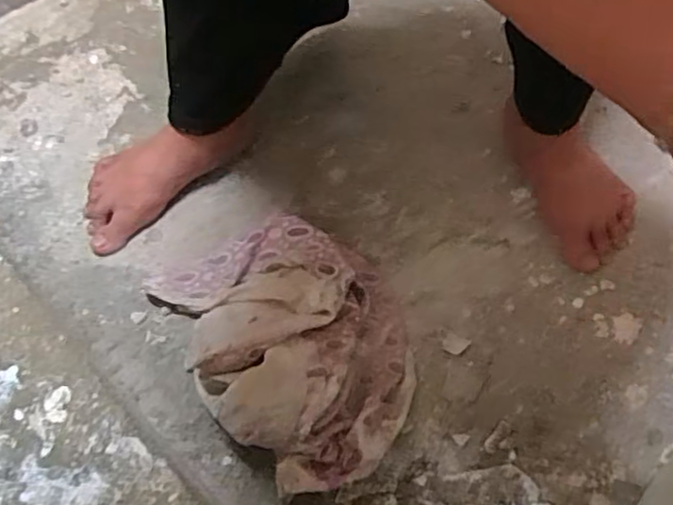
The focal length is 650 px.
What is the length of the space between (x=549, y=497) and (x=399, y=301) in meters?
0.225

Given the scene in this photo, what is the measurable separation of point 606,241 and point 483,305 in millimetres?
149

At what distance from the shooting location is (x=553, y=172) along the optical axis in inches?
27.87

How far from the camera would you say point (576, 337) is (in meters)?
0.620

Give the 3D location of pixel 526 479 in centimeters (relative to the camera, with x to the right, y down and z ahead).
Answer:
(16.1, 19.3, 54.5)

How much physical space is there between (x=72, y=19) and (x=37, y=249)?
1.140ft

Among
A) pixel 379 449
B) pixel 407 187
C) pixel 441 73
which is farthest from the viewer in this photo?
pixel 441 73

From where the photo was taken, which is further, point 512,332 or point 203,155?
point 203,155

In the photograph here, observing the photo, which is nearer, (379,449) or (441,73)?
(379,449)

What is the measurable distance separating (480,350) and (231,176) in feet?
1.084

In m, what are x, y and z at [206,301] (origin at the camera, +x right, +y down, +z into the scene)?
(-0.123, 0.047, 0.630)

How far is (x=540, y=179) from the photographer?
2.321 feet

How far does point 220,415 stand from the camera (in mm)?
509

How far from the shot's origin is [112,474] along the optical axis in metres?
0.342

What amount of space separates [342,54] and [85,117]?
317 mm

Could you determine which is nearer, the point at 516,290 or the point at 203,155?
the point at 516,290

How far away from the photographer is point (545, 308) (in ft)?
2.091

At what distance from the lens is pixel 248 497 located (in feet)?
1.807

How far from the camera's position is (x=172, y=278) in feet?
2.160

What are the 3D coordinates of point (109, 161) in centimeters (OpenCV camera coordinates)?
(-24.9, -10.0, 73.6)

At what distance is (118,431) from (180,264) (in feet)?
1.137

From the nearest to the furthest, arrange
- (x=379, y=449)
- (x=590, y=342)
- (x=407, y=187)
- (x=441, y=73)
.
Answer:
1. (x=379, y=449)
2. (x=590, y=342)
3. (x=407, y=187)
4. (x=441, y=73)

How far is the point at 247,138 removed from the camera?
0.751 metres
